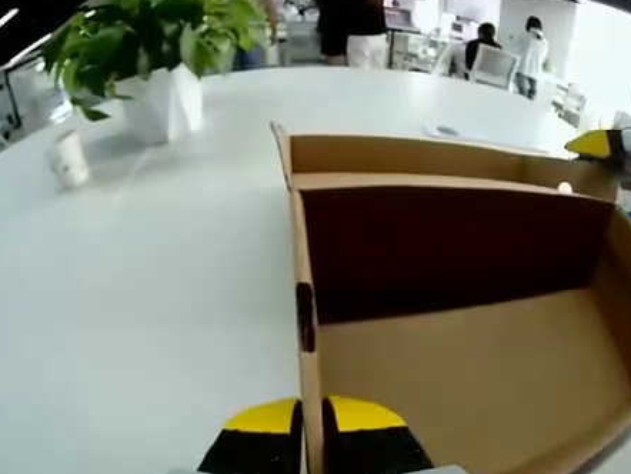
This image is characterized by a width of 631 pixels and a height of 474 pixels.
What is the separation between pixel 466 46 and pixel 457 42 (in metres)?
0.210

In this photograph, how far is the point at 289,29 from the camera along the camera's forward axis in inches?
98.18

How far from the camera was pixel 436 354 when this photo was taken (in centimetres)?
17.2

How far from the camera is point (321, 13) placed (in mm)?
2161

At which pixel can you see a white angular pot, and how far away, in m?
(164,106), 0.398 m

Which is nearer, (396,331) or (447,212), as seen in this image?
(447,212)

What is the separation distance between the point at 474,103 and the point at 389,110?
0.326m

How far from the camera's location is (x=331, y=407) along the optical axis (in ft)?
0.290

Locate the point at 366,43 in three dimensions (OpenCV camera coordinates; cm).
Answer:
(41.5, -162.8, 213.0)

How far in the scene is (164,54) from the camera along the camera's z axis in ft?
1.091

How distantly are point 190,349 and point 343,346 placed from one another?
0.104m

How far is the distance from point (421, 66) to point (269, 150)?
3.151 metres

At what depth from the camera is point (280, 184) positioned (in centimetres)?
33.1

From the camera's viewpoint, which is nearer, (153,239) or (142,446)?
(142,446)

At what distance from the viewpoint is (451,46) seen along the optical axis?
262.2cm

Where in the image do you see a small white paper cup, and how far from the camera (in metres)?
[70, 160], 0.338 metres

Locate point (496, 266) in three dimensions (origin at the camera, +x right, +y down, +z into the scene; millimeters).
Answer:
(134, 19, 195)

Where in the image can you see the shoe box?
[477,353]

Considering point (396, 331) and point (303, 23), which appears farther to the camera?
point (303, 23)

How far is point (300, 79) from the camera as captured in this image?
747 millimetres
